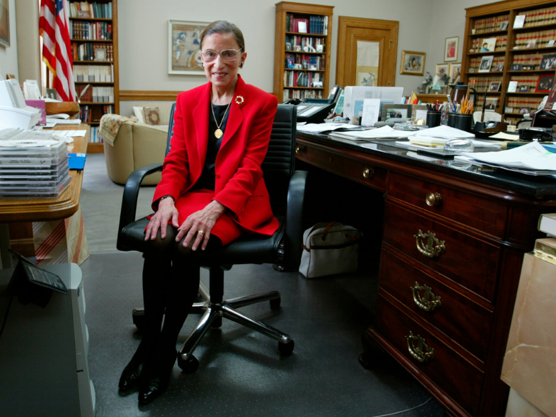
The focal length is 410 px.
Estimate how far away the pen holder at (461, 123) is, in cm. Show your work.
Edges: (447, 122), (472, 122)
Physical size across the view ≈ 11.4 cm
Apparent size = 472 - 447 = 25 px
Distance = focal length × physical size / apparent size = 410 × 11.4 / 25 = 187.0 cm
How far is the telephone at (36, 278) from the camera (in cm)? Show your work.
Edges: (8, 249), (67, 292)
Physical size across the view ≈ 18.9 cm
Apparent size = √((67 - 8)² + (292 - 249)²) = 73 px
Distance = focal length × physical size / apparent size = 410 × 18.9 / 73 = 106.2 cm
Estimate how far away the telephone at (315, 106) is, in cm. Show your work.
Edges: (284, 103), (338, 86)
Physical size across the view ≈ 35.2 cm
Apparent size = √((338 - 284)² + (103 - 86)²) = 57 px
Distance = focal length × physical size / apparent size = 410 × 35.2 / 57 = 253.2 cm
